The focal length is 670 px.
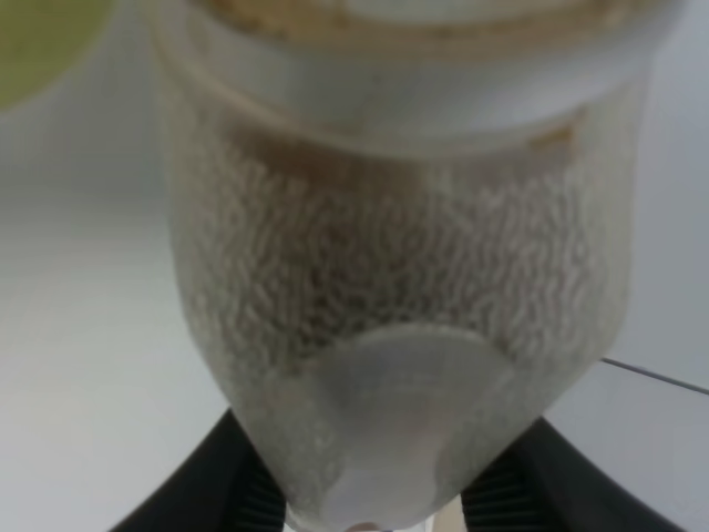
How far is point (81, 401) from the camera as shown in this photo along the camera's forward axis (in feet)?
0.738

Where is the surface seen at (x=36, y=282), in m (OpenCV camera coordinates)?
(-0.096, 0.005, 0.203)

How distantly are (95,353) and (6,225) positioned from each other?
0.176 feet

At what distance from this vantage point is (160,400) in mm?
251

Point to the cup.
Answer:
(39,38)

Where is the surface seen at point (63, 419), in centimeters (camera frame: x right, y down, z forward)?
(-9.5, 5.0, 22.1)

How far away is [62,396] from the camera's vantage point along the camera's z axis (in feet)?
0.718

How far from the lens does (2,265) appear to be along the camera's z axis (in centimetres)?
19.5

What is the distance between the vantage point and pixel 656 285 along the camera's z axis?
12.20 inches

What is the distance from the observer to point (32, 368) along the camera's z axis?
0.209m

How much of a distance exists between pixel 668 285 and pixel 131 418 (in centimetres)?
23.8

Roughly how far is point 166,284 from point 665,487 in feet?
0.897

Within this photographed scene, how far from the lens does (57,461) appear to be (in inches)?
8.76

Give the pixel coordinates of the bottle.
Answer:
(388,311)

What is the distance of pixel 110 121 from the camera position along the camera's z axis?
8.28 inches

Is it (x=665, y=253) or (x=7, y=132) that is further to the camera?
(x=665, y=253)

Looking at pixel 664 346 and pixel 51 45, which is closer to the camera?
pixel 51 45

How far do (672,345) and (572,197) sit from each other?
0.103 meters
